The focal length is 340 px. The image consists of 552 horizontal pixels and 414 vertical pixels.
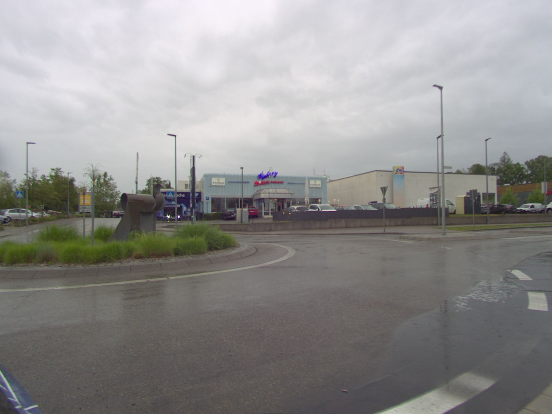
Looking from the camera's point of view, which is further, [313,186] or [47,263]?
[313,186]

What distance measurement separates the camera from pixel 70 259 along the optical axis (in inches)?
376

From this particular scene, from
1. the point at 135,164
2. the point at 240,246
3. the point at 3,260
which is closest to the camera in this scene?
the point at 3,260

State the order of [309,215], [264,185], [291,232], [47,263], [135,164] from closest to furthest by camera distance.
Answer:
[47,263] → [135,164] → [291,232] → [309,215] → [264,185]

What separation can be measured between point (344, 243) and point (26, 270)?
37.5ft

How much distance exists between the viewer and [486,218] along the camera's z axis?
33.6 m

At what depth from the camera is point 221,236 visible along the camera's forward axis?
13.1 meters

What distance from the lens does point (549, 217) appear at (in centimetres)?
3521

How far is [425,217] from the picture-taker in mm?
32498

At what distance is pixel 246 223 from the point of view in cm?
2813

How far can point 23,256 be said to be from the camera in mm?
9855

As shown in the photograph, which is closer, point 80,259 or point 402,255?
point 80,259

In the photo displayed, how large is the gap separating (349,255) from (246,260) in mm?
3457

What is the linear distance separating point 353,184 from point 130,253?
4842 centimetres

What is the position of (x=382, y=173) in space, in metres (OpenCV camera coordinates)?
(15.44, -4.73, 50.15)

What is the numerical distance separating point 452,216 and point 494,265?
1034 inches

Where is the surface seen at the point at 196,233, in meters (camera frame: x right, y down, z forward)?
(-2.98, 0.97, 12.96)

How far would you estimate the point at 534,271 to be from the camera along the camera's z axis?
7.95m

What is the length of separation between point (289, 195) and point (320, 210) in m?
15.3

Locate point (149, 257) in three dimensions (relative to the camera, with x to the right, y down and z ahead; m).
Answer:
(-3.67, 1.42, 9.98)

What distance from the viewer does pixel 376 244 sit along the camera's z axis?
48.5 feet

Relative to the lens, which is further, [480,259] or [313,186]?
[313,186]

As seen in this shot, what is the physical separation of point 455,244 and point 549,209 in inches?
1229
